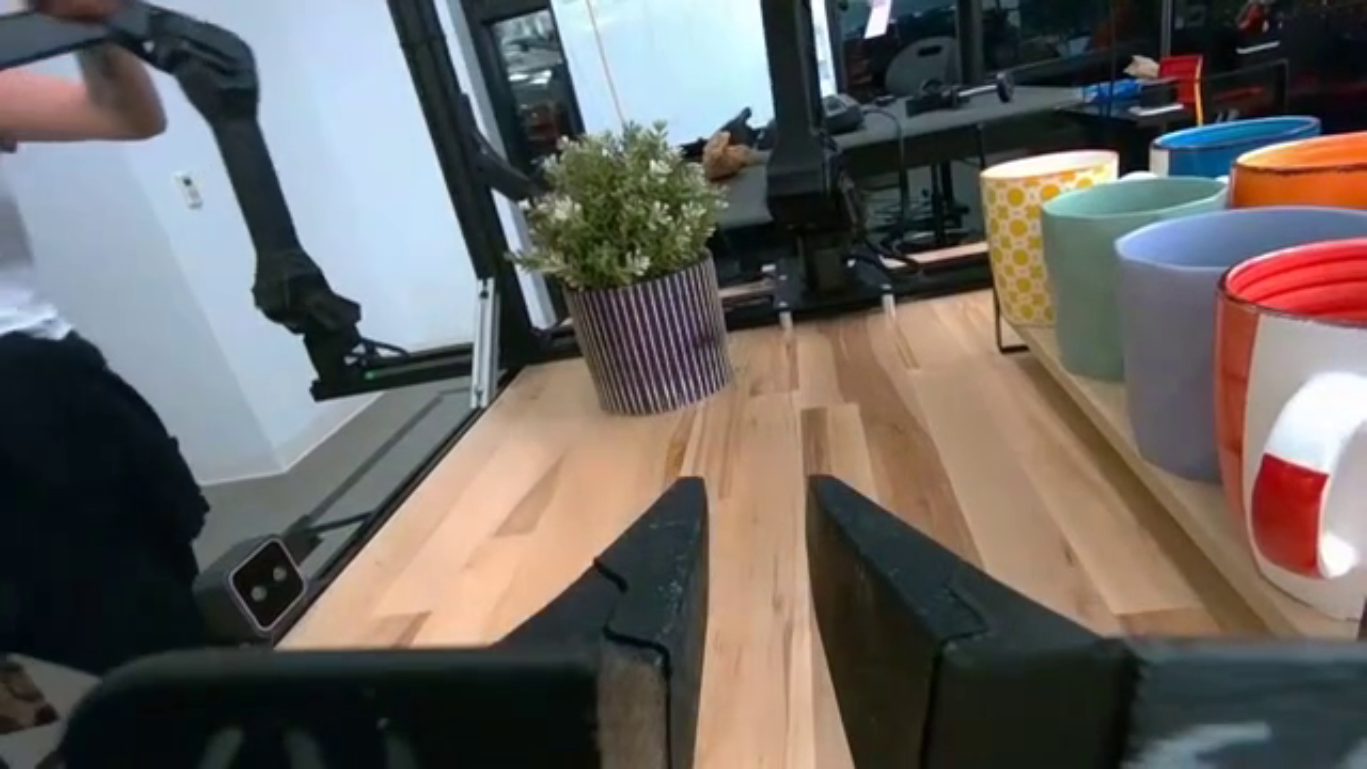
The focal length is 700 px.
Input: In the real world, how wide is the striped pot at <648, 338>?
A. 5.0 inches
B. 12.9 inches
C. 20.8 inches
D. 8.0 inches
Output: A
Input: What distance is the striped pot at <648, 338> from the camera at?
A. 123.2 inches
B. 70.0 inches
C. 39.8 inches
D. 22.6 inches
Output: D
